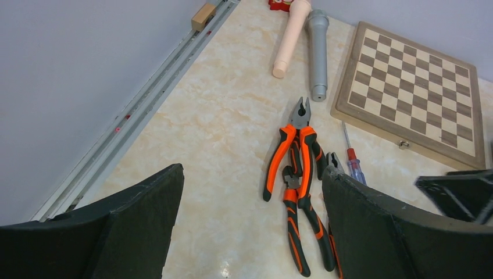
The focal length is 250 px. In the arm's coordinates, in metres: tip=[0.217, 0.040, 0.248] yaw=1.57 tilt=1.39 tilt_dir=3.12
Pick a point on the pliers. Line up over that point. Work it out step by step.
Pliers: pixel (298, 128)
Where the gripper would land: (224, 235)
Error right in the picture ≈ 0.110 m
Error up in the picture ≈ 0.165 m
Picture right, in the arm's axes = (cos(yaw), sin(yaw)) = (cos(1.57), sin(1.57)) = (0.001, 1.000)
Picture up, in the arm's axes = (-sin(yaw), cos(yaw)) = (-1.000, 0.001)
Move = error right * picture right + error up * picture up = 0.110 * (0.001, 1.000) + 0.165 * (-1.000, 0.001) = (-0.165, 0.110) m
New position = tip + move = (0.217, 0.040) + (-0.165, 0.110) = (0.052, 0.150) m
Distance to move = sqrt((-0.165)^2 + 0.110^2) = 0.198 m
Lined up already (within 0.02 m)? 0.198 >= 0.02, so no
